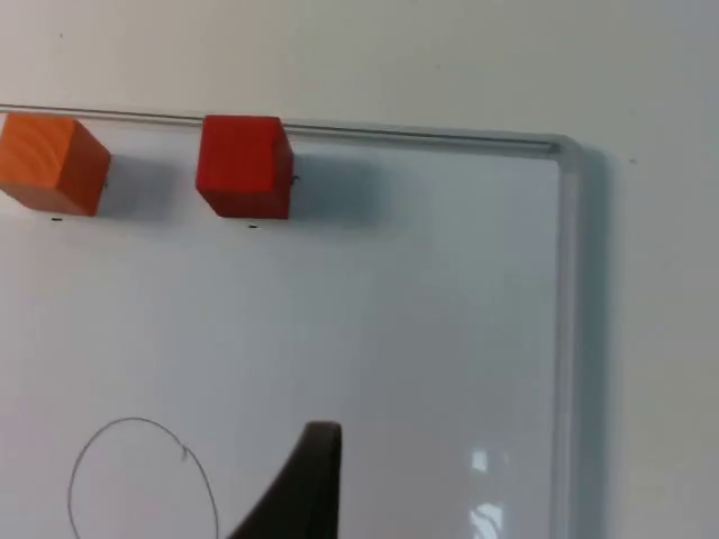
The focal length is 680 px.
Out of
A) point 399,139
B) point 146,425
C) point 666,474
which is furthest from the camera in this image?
point 399,139

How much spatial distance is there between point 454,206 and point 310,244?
0.327 ft

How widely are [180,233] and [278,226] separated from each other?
0.07m

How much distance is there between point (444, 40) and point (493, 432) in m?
0.28

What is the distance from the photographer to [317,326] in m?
0.44

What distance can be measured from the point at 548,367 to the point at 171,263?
0.26 meters

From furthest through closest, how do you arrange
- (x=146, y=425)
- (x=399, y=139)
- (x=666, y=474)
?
(x=399, y=139)
(x=146, y=425)
(x=666, y=474)

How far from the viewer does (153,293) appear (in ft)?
1.52

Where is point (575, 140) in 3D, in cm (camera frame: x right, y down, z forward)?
(14.6, -10.0, 46.3)

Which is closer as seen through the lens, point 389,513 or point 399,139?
point 389,513

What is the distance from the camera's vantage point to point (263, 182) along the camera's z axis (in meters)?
0.42

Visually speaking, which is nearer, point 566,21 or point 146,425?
point 146,425

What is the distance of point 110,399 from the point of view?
0.45 metres

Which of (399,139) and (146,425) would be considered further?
(399,139)

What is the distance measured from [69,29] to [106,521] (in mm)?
370

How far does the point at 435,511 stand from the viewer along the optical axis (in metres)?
0.41

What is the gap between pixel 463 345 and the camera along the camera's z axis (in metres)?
0.43

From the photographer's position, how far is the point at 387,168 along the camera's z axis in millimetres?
470

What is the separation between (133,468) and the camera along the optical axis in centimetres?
43.2

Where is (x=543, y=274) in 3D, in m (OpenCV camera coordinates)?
(0.118, -0.009, 0.438)

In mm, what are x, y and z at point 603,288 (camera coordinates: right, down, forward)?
(155, -1, 435)

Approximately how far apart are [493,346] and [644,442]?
0.10 m

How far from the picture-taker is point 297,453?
4.07 inches
